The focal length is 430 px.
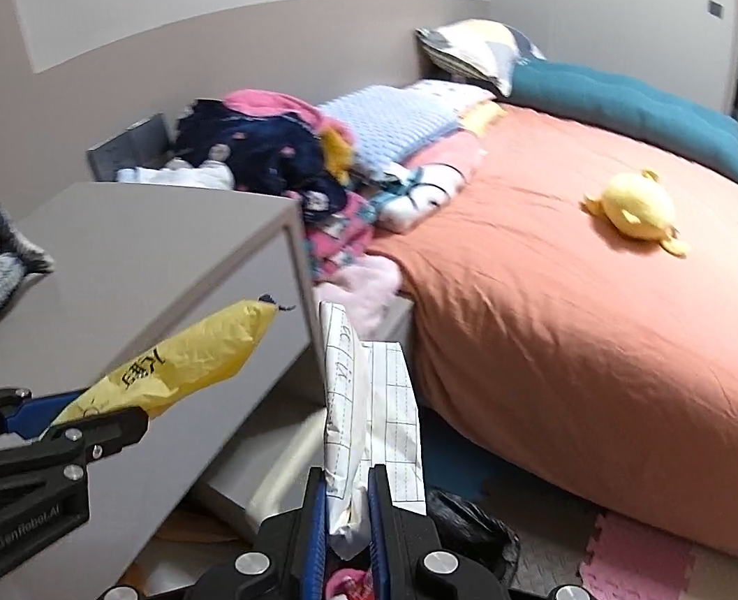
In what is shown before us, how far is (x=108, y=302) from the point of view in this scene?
302 mm

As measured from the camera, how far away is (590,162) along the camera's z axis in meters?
1.152

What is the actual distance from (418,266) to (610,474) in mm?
564

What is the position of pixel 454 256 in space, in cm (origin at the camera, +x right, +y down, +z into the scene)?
(15.5, -8.2, 77.4)

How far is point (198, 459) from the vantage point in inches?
14.05

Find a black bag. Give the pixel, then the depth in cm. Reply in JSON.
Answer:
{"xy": [472, 531], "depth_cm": 62.7}

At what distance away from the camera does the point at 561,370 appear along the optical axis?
2.184 ft

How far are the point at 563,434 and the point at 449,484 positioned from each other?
0.314m

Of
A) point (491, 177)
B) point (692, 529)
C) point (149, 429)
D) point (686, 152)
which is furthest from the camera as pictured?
point (686, 152)

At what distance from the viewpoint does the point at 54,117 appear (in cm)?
51.7

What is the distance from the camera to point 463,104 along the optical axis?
1.316 m

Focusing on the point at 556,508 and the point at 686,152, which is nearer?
the point at 556,508

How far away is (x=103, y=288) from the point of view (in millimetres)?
318

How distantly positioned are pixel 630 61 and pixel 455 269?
232.4 centimetres

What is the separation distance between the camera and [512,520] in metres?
0.819

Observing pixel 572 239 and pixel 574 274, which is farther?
pixel 572 239

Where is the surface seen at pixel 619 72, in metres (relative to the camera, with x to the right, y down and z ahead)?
(1.497, -1.445, 2.004)

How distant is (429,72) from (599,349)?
1508mm
